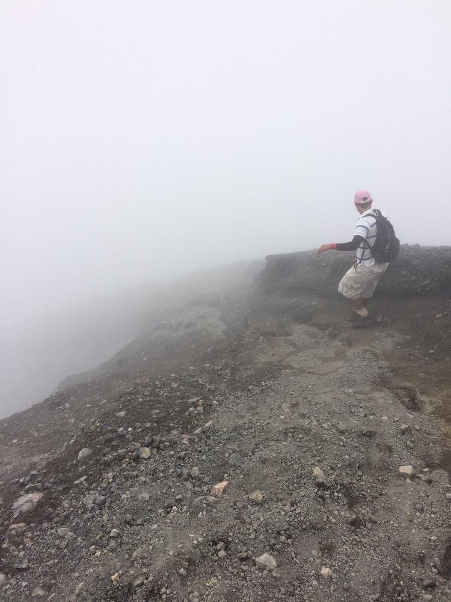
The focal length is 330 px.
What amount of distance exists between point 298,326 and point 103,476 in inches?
277

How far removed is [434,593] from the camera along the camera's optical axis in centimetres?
310

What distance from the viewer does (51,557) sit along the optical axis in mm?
4027

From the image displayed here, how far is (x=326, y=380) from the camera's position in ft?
23.0

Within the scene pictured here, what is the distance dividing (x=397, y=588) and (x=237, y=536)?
1704 mm

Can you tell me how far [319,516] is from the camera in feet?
13.4

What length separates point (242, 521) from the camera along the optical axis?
4.11 meters

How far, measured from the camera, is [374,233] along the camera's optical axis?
829cm

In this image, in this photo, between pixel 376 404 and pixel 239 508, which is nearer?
pixel 239 508

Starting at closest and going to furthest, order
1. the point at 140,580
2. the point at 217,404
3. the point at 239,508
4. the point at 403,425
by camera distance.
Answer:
the point at 140,580 < the point at 239,508 < the point at 403,425 < the point at 217,404

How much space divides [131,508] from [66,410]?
528 cm

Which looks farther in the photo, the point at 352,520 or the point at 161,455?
the point at 161,455

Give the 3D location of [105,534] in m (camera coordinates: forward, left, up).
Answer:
(4.18, 1.54, -3.00)

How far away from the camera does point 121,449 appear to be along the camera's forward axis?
18.2ft

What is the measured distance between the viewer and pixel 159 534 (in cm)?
406

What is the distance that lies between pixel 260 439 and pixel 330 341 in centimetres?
432

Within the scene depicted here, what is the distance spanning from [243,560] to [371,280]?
7346 millimetres

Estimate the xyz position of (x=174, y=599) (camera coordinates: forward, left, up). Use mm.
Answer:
(3383, 534, -3103)

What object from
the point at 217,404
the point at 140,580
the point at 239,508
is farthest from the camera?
the point at 217,404

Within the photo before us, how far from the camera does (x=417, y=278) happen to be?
925 centimetres

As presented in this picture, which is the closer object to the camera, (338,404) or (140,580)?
(140,580)

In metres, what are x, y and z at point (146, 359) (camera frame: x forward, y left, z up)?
(12.79, 3.11, -2.30)

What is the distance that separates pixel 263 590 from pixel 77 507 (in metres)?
2.84
